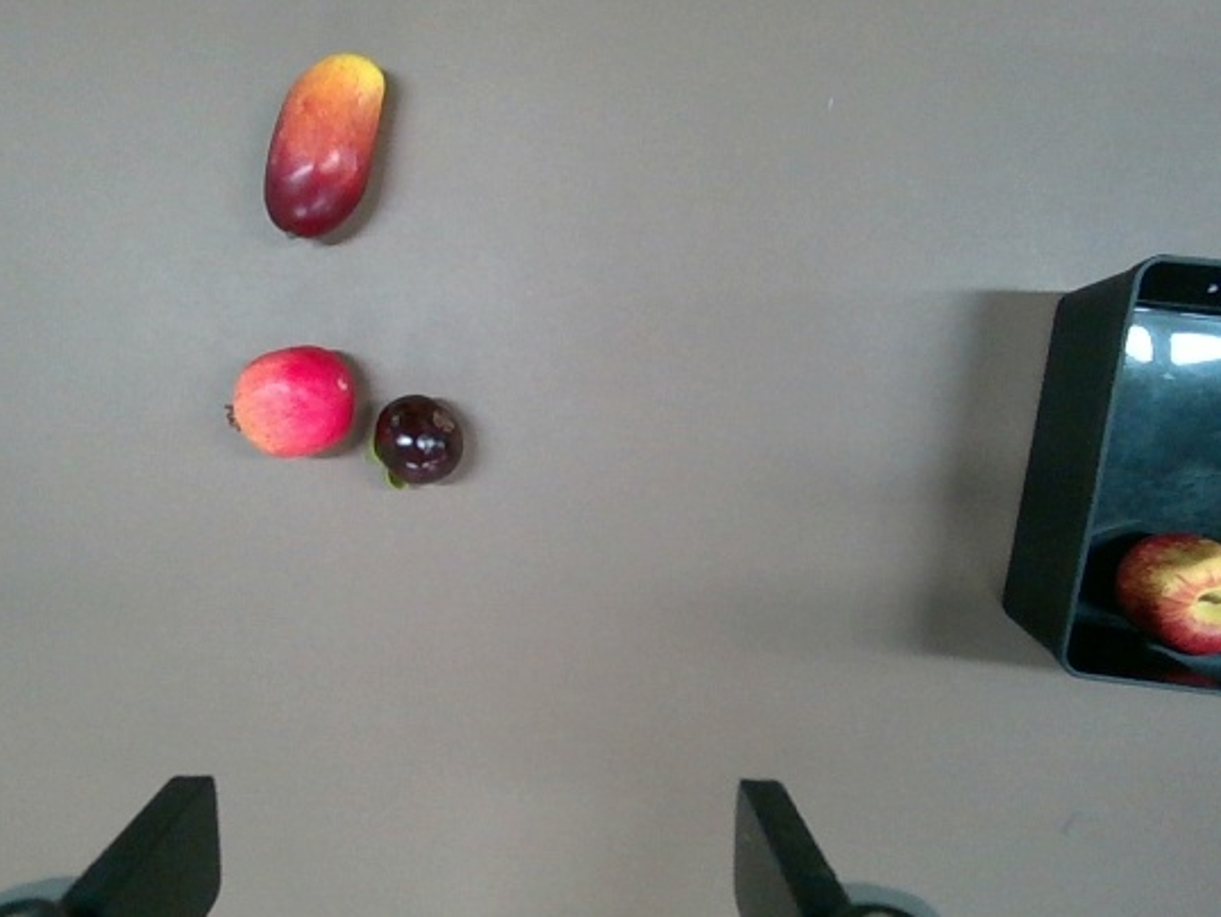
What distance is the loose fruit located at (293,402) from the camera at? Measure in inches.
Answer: ~22.3 inches
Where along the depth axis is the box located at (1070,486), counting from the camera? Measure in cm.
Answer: ~52.6 centimeters
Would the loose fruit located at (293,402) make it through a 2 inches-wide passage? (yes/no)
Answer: no
